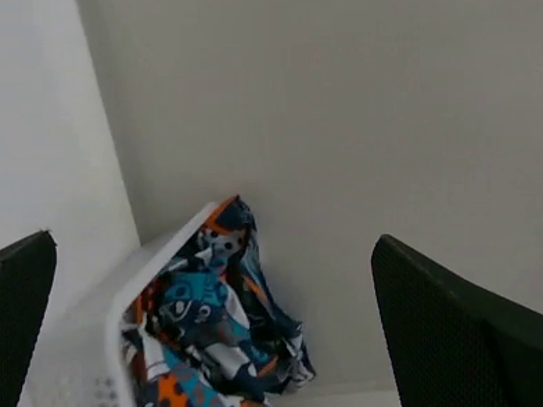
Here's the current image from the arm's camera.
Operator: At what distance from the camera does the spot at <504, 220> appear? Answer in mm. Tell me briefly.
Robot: Maybe 625 mm.
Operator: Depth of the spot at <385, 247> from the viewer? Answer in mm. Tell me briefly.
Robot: Around 140 mm.
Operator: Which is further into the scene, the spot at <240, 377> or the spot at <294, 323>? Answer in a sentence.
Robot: The spot at <294, 323> is deeper.
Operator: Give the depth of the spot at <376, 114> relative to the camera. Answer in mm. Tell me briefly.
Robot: Looks like 620 mm.
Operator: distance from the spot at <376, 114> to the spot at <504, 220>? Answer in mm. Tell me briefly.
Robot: Estimated: 186 mm.
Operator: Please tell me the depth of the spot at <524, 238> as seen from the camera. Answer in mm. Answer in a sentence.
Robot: That's 626 mm.
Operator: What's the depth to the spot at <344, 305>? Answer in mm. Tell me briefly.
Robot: 689 mm from the camera.
